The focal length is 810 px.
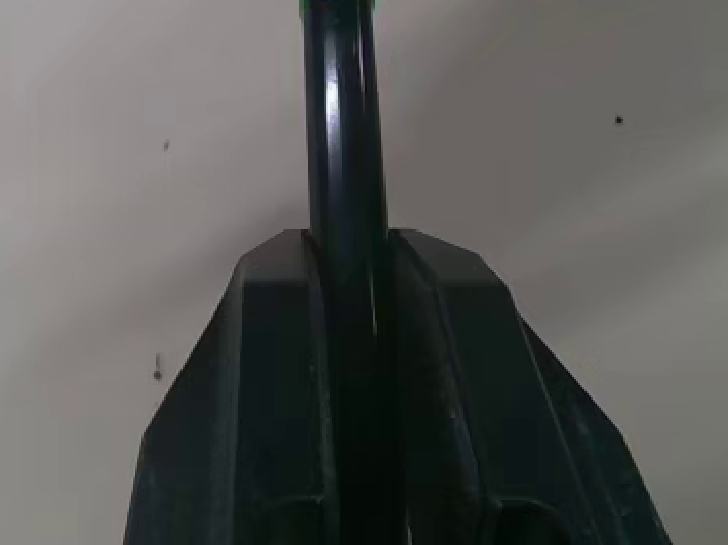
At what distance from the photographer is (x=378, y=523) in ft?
0.27

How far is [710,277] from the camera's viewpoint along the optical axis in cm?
15.3

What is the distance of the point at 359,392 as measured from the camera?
0.09m

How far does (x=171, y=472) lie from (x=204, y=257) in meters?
0.13

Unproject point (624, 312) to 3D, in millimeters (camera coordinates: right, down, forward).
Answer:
(47, 7, 156)

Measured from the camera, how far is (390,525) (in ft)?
0.27

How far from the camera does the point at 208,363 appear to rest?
0.07m

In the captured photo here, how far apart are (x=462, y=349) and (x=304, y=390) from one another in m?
0.01

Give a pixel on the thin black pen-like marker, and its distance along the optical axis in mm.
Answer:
(337, 128), 96 mm

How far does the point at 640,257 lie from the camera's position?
0.16m

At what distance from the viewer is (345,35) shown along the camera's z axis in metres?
0.10

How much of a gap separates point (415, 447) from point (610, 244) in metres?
0.10

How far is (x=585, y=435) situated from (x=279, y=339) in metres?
0.03

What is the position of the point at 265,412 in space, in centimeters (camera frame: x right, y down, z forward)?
(-0.8, 1.1, 6.4)

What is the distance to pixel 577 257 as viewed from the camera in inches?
6.36
